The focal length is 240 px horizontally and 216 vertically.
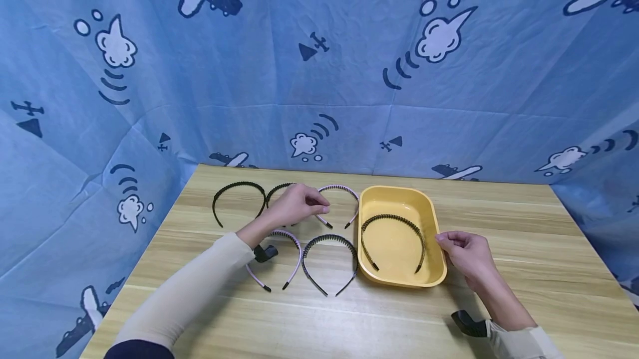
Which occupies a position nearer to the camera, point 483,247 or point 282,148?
point 483,247

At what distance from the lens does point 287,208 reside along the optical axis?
0.43 meters

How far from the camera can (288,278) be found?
499 millimetres

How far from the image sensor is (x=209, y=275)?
1.171 feet

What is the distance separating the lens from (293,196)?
448 millimetres

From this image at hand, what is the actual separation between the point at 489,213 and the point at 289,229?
49.8 cm

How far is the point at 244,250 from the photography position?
38.8 cm

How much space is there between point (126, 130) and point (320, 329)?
60.1cm

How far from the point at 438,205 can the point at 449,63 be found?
36.3 cm

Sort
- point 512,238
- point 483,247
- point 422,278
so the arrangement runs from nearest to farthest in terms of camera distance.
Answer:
point 483,247, point 422,278, point 512,238

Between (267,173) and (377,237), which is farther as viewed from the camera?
(267,173)

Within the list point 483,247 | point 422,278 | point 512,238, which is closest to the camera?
point 483,247

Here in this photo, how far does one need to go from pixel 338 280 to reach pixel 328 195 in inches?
9.39

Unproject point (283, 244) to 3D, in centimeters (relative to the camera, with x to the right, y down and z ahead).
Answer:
(-6.2, 16.9, 55.4)

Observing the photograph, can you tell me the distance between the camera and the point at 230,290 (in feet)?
1.59

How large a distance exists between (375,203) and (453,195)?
0.23 metres

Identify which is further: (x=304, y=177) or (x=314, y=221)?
(x=304, y=177)

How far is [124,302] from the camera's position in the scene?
18.73 inches

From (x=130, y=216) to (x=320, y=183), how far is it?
460 mm

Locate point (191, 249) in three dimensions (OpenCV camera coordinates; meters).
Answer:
(-0.273, 0.180, 0.549)

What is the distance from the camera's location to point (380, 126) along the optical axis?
0.56 metres

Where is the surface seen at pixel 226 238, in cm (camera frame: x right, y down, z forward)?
(-13.7, 10.9, 39.2)

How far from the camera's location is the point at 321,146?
634 mm
